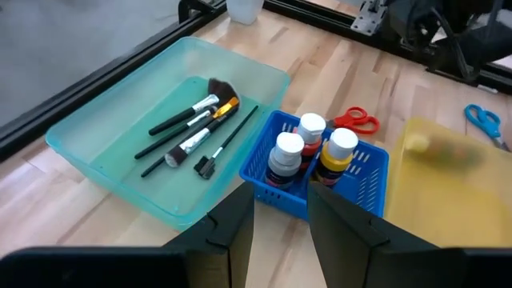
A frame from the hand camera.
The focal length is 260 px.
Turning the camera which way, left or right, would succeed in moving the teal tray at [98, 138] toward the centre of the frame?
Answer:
left
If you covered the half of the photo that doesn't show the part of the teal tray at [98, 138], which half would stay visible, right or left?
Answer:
left
